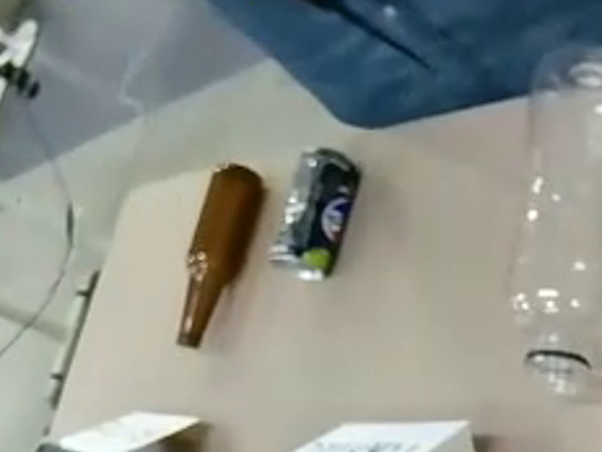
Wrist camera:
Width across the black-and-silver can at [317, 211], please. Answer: Approximately 5.6 cm.
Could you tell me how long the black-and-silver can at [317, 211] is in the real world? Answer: Approximately 11.5 cm.
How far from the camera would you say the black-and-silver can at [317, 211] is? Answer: Approximately 82.9 cm.
